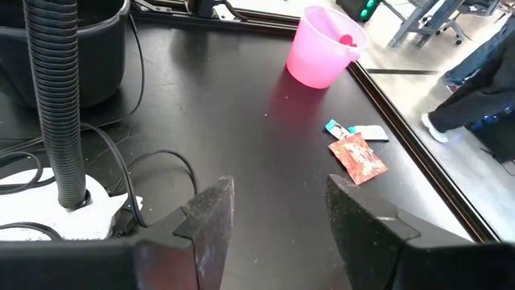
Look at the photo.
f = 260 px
Does the right side of the frame lie nearer to the red packet @ (364, 164) than the left side does?
Yes
If your eyes travel up the frame, which of the red packet @ (364, 164) or the pink cup is the final one they meet?
The pink cup
